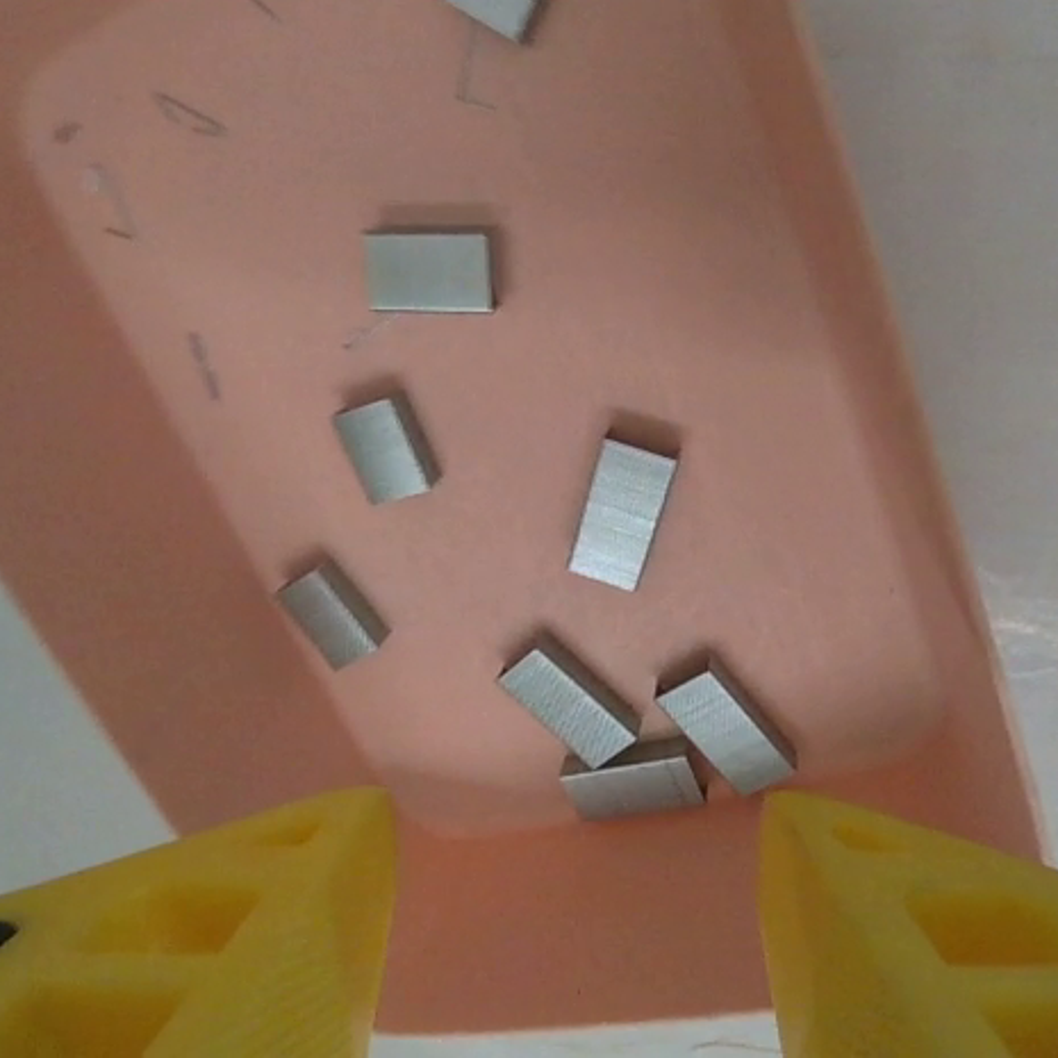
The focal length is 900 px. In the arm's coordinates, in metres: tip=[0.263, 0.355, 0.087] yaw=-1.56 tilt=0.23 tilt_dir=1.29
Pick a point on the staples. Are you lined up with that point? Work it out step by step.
Staples: at (622, 513)
Spot straight below the gripper: (661, 552)
Error right in the picture ≈ -0.007 m
Error up in the picture ≈ 0.008 m
Picture right, in the arm's axes = (cos(yaw), sin(yaw)) = (cos(-1.56), sin(-1.56)) = (0.011, -1.000)
Picture up, in the arm's axes = (-sin(yaw), cos(yaw)) = (1.000, 0.011)
Move = error right × picture right + error up × picture up = -0.007 × (0.011, -1.000) + 0.008 × (1.000, 0.011) = (0.008, 0.007) m
New position = tip + move = (0.263, 0.355) + (0.008, 0.007) = (0.271, 0.362) m
Distance to move = √(0.008² + 0.007²) = 0.011 m
Lined up (within 0.02 m)? 0.011 < 0.02, so yes
